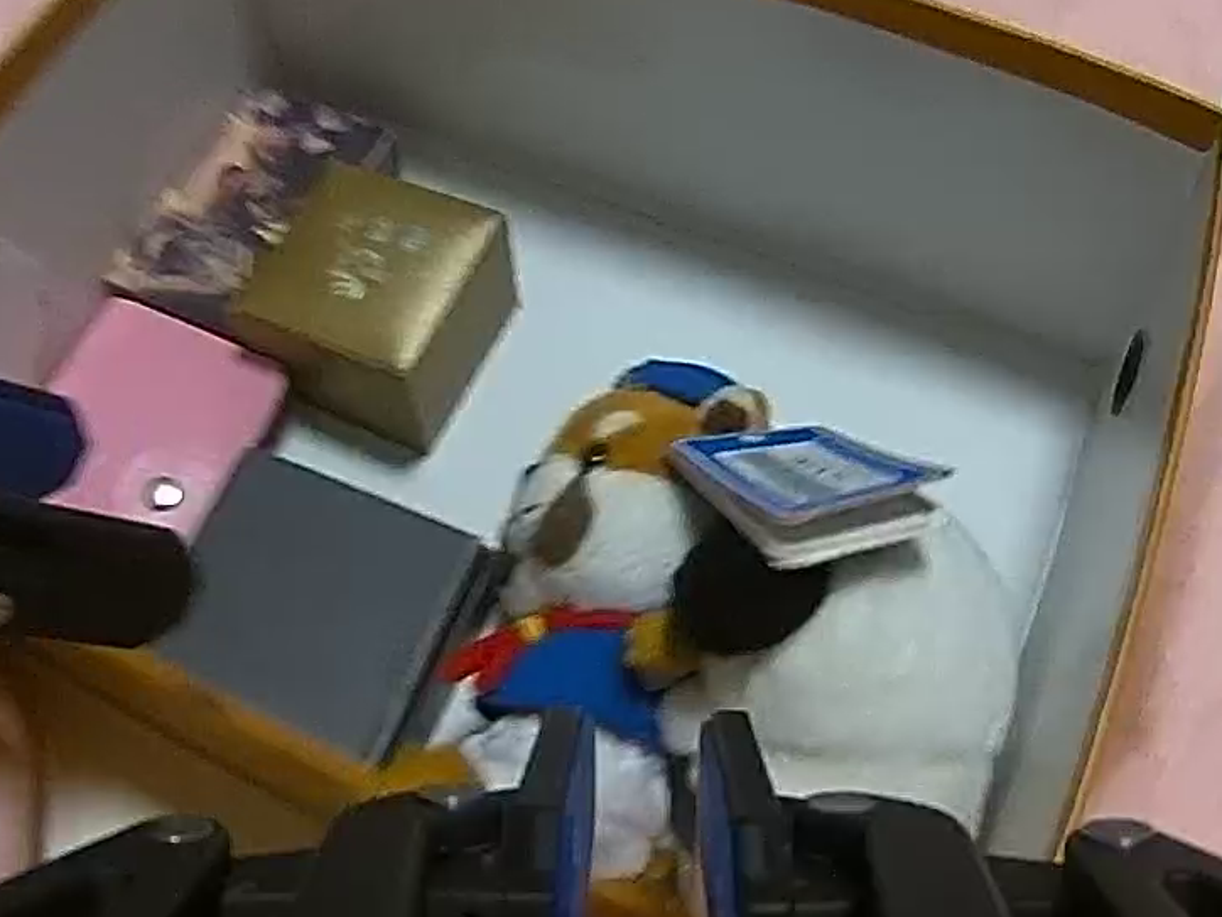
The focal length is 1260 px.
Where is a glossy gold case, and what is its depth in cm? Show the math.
Pixel: (380, 293)
Opposite edges: (309, 411), (440, 193)
Size in the image = √((440 − 309)² + (411 − 193)²) = 254 px
Actual size ≈ 7.1 cm
Depth = focal length × actual size ÷ size in the image = 1260 × 7.1 ÷ 254 = 35.2 cm
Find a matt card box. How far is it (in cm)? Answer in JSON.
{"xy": [674, 46], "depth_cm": 32.1}
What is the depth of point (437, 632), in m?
0.29
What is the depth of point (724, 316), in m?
0.36
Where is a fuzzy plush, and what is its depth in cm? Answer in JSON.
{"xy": [623, 534], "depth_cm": 27.7}
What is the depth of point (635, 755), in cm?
25.8
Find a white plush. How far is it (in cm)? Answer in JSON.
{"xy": [892, 635], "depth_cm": 26.0}
